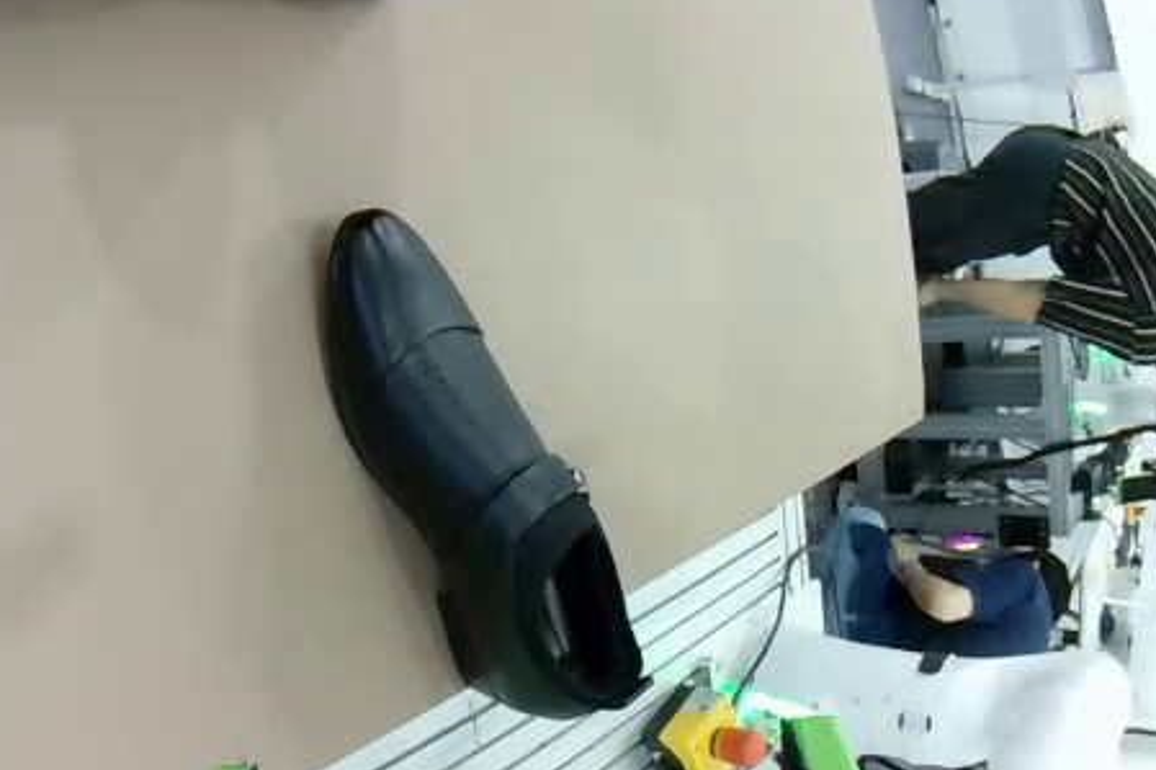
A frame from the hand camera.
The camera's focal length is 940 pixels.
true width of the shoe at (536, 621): 74 mm
